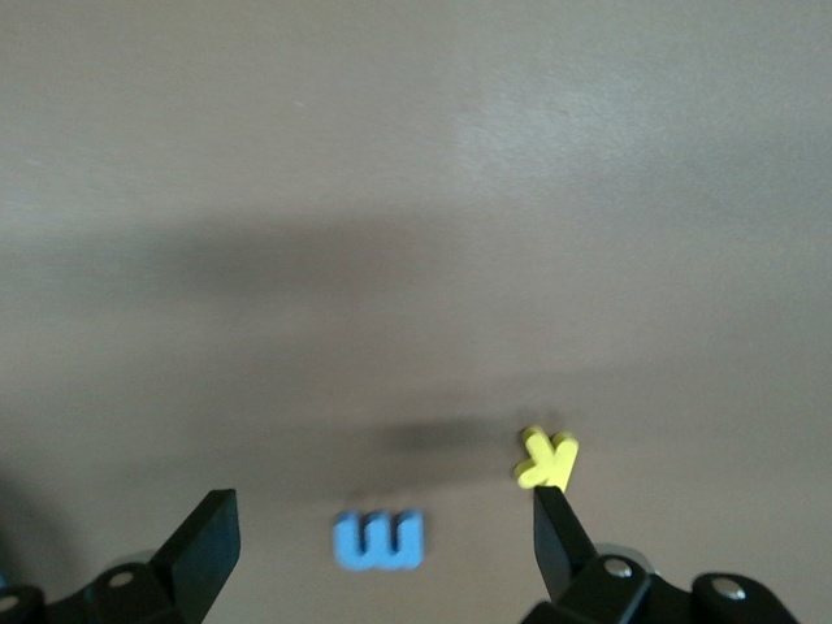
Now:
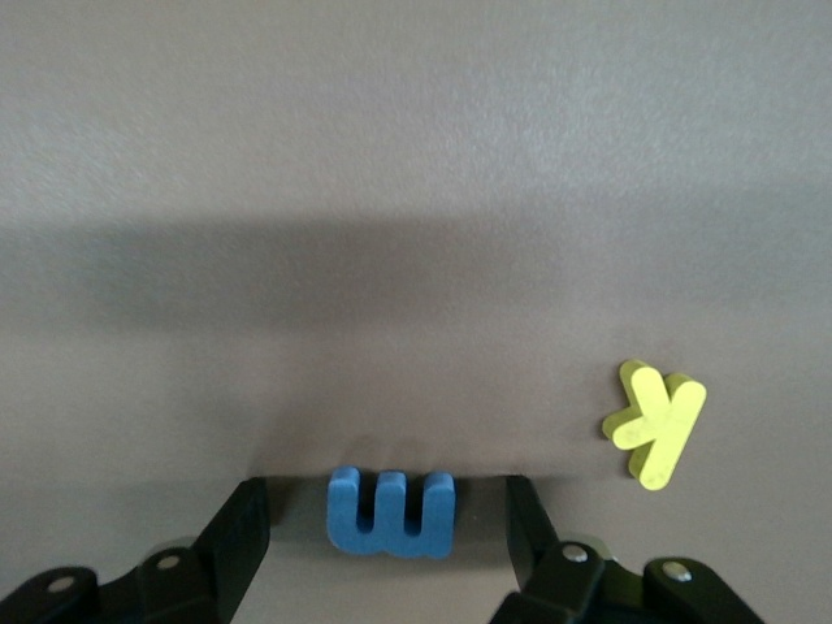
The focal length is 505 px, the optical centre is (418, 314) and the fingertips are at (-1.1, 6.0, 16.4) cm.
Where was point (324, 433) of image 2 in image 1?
[328, 490]
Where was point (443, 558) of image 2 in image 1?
[415, 567]
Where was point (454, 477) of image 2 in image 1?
[422, 512]
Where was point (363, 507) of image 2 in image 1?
[358, 539]
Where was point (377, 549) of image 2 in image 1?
[369, 565]
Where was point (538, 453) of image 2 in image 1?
[474, 491]
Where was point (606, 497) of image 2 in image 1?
[520, 521]
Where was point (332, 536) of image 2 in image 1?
[337, 559]
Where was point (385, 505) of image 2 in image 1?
[374, 536]
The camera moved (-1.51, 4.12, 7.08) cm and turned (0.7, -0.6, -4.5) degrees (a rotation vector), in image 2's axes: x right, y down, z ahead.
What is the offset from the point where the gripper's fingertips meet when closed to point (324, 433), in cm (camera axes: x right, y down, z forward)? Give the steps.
Same point in image 1: (328, 490)
Lens distortion: small
Without the rotation = (328, 490) rotated by (-0.7, 0.6, 4.5) degrees = (319, 489)
Shift in y = 489 − 433 = 56 px
Pixels from centre = 489 − 314 = 175 px
Depth = (focal length × move down − pixels from centre × move ahead) / shift = (505 × 4.12 − 175 × 7.08) / 56 = (2080.6 − 1239) / 56 = 841.6 / 56 = 15.0 cm
Right of the camera = (x − centre x) × depth / focal length = (324 − 418) × 15.0 / 505 = -2.8 cm
Down from the camera = (y − centre y) × depth / focal length = (433 − 314) × 15.0 / 505 = 3.5 cm
From the fingertips = (right, down, depth) − fingertips = (-2.8, 3.5, 15.0) − (-1.1, 6.0, 16.4) = (-1.7, -2.5, -1.4) cm
Would closing now pinch that exact spot? no
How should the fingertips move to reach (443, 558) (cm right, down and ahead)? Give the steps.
Same point in image 1: (415, 567)
Lens distortion: small
Without the rotation = (415, 567) rotated by (-0.7, 0.6, 4.5) degrees = (400, 574)
Shift in x = 400 − 443 = -43 px
Pixels from centre = 400 − 418 = -18 px
Depth = (focal length × move right − pixels from centre × move ahead) / shift = (505 × (-1.51) − (-18) × 7.08) / (-43) = (-762.55 − (-127.44)) / (-43) = -635.11 / (-43) = 14.8 cm
Right of the camera = (x − centre x) × depth / focal length = (443 − 418) × 14.8 / 505 = 0.7 cm
Down from the camera = (y − centre y) × depth / focal length = (558 − 314) × 14.8 / 505 = 7.2 cm
From the fingertips = (right, down, depth) − fingertips = (0.7, 7.2, 14.8) − (-1.1, 6.0, 16.4) = (1.8, 1.2, -1.6) cm
Would closing now pinch that exact spot? maybe
